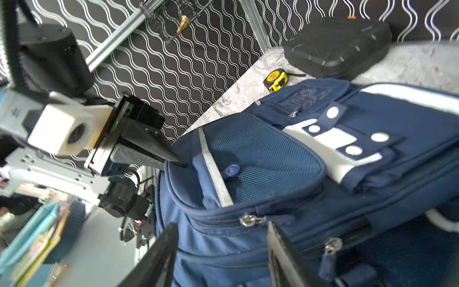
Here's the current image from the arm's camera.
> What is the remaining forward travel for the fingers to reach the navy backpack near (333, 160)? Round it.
9cm.
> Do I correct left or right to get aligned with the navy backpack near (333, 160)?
Right.
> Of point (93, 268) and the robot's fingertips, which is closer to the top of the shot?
The robot's fingertips.
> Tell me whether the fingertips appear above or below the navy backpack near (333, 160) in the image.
Below.
